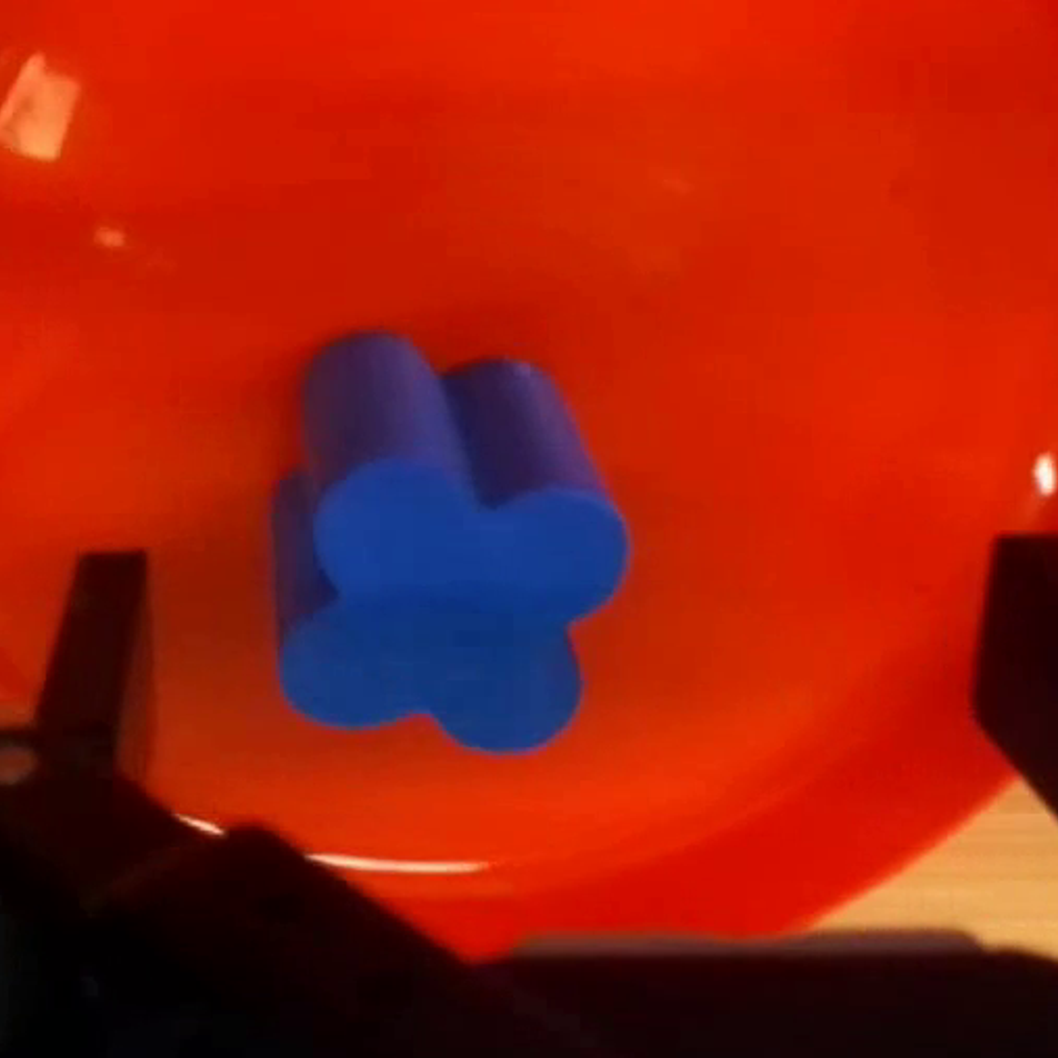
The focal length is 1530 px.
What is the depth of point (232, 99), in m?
0.206
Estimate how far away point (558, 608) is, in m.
0.200
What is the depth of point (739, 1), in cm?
20.5
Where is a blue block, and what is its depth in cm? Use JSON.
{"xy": [449, 543], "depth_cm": 19.5}
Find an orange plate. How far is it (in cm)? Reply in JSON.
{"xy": [562, 99], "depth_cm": 21.0}
